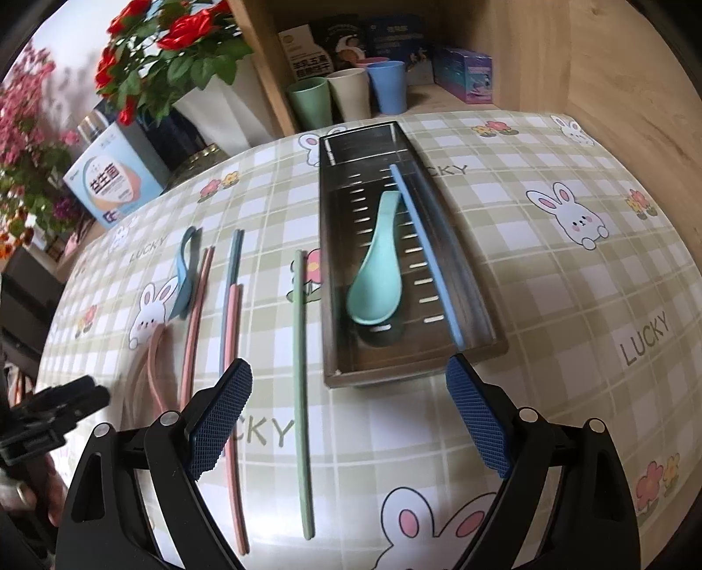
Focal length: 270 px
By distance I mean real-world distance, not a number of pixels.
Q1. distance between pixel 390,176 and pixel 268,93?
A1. Straight line: 24.0cm.

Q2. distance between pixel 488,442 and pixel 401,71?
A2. Straight line: 52.5cm.

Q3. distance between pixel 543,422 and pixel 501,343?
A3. Straight line: 6.4cm.

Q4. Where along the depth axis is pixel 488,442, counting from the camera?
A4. 6.7cm.

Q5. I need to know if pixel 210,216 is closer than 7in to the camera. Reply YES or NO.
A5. NO.

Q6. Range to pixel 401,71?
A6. It's about 35.4cm away.

